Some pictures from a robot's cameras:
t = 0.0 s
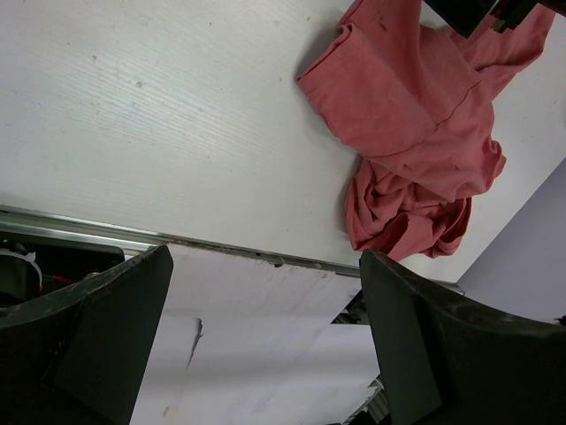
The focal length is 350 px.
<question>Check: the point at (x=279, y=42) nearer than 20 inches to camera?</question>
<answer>yes</answer>
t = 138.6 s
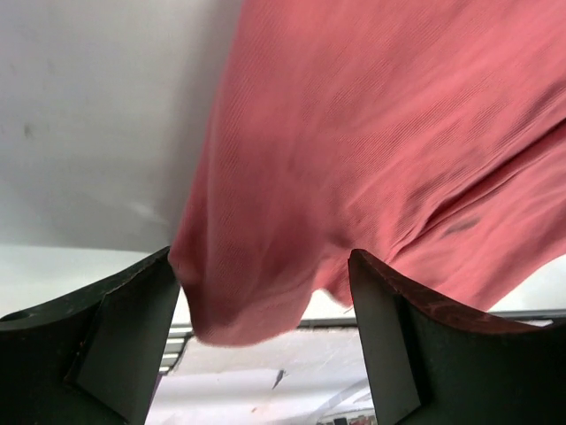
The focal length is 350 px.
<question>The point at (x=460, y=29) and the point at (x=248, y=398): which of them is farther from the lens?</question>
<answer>point at (x=248, y=398)</answer>
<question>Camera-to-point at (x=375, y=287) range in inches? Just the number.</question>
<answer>4.3</answer>
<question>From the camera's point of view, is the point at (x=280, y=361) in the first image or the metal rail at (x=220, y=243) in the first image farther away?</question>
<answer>point at (x=280, y=361) in the first image</answer>
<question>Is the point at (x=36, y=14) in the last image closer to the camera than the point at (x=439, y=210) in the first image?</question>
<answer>yes</answer>
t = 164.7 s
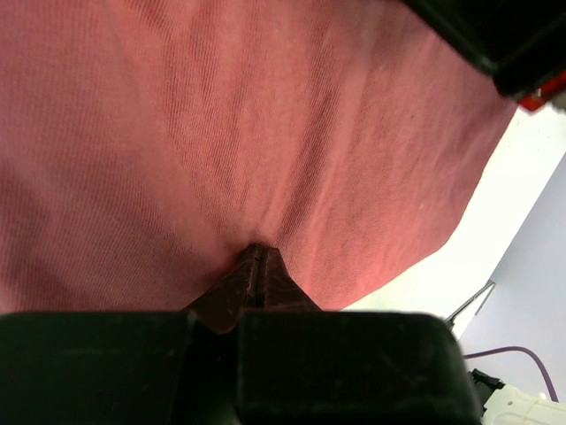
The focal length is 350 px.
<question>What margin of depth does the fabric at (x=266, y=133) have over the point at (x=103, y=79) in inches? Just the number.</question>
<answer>1.6</answer>
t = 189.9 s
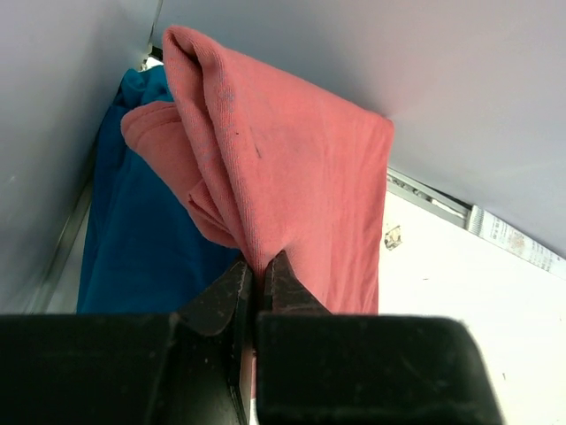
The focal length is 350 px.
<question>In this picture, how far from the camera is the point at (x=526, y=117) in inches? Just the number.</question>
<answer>10.8</answer>
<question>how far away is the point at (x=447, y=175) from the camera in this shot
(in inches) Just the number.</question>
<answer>16.2</answer>
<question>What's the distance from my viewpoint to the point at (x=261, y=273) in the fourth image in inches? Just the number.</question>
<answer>4.8</answer>
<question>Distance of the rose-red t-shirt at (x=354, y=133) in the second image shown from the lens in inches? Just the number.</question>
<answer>4.5</answer>
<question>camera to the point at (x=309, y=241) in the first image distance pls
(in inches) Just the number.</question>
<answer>18.7</answer>
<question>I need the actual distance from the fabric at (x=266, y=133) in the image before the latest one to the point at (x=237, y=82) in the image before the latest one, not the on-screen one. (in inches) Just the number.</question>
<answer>0.8</answer>
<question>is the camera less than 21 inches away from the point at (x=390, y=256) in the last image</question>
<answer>yes</answer>
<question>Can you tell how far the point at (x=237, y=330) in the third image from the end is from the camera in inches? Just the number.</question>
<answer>6.8</answer>
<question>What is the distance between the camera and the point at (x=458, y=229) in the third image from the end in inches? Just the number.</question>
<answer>6.8</answer>
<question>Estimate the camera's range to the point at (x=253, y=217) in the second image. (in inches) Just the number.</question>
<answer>4.9</answer>
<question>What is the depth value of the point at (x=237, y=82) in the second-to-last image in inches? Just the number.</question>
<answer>4.0</answer>
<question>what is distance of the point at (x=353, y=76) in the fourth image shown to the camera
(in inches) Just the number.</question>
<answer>10.9</answer>
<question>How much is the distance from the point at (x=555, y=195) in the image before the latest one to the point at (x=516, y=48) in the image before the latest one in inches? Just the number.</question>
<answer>26.3</answer>
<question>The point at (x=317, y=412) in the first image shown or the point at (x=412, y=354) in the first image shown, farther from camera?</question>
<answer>point at (x=317, y=412) in the first image shown</answer>
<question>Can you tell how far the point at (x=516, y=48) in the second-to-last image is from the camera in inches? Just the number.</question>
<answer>3.5</answer>
